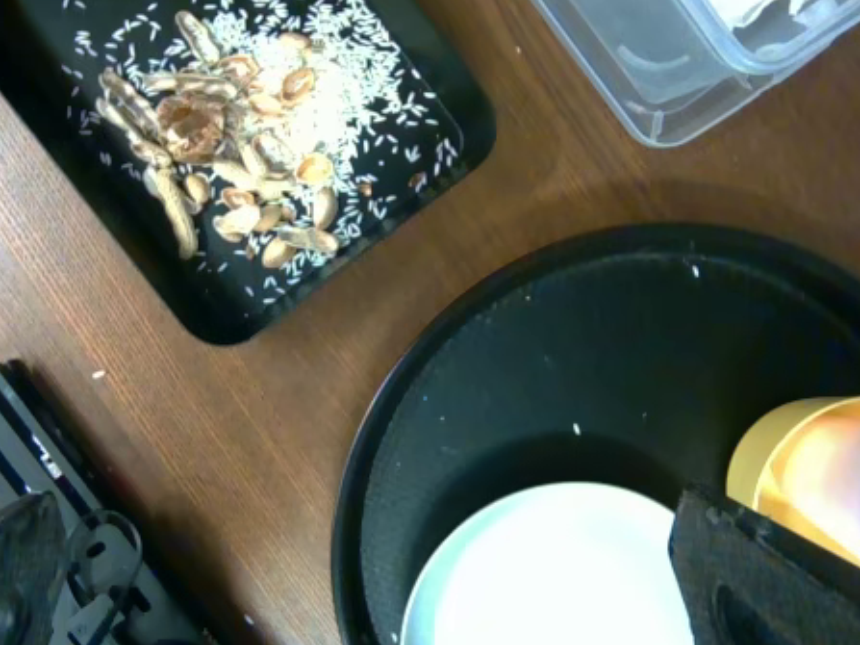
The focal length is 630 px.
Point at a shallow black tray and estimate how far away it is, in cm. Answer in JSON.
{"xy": [649, 332], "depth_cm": 35.3}
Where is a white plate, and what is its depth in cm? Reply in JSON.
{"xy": [551, 570], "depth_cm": 35.7}
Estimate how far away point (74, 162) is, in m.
0.340
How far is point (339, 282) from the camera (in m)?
0.351
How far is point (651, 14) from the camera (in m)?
0.336
